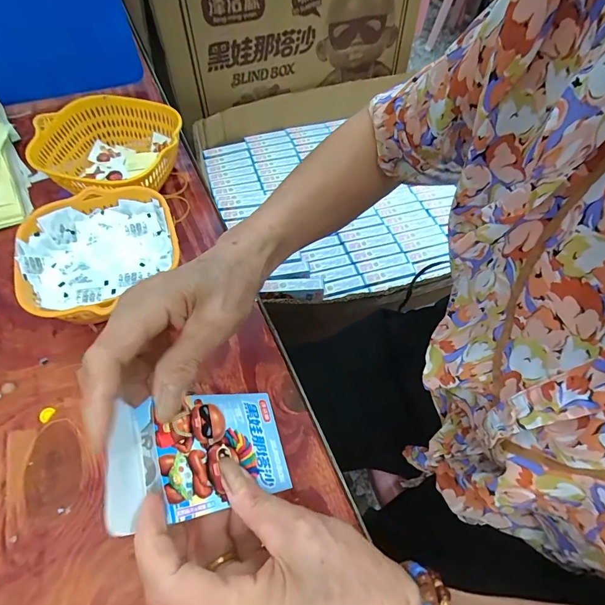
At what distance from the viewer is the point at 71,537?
0.28 m

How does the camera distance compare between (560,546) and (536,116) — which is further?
(560,546)

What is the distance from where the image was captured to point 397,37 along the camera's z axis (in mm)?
803

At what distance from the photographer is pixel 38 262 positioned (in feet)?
1.14

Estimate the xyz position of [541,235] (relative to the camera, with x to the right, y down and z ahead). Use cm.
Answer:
(14.0, -3.9, 21.7)

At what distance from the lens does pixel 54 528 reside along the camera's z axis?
0.942 feet

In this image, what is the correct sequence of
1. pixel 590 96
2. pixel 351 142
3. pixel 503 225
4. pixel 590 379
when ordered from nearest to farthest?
pixel 590 96 < pixel 590 379 < pixel 503 225 < pixel 351 142

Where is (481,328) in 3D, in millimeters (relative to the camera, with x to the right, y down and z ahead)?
(127, 19, 266)

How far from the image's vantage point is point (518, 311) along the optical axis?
23.6cm

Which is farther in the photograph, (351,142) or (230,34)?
(230,34)

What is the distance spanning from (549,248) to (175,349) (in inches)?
8.65

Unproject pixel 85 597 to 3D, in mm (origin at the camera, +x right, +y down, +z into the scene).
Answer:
(-151, 205, 266)

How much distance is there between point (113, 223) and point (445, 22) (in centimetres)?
213.0

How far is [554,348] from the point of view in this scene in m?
0.22

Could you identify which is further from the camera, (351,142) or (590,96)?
(351,142)

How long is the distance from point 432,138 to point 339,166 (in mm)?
81

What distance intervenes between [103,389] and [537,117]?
28.1 cm

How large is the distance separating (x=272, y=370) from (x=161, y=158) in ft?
0.87

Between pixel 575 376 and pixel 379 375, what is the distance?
0.988 feet

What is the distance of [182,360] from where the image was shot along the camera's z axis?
214 mm

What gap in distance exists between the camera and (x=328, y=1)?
26.70 inches

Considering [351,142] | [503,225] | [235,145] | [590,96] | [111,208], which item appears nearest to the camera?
[590,96]

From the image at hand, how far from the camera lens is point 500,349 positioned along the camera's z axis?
0.828 feet
